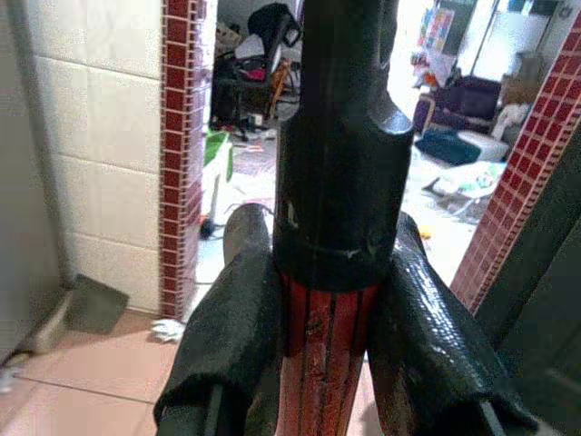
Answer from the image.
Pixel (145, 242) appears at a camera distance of 1040 millimeters.
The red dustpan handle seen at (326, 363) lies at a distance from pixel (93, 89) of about 971 millimeters.
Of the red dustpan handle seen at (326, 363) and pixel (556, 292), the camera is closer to the red dustpan handle seen at (326, 363).
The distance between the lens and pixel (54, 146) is 940 millimeters.
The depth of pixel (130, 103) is 864 millimeters.
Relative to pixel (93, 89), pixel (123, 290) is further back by 270 millimeters.
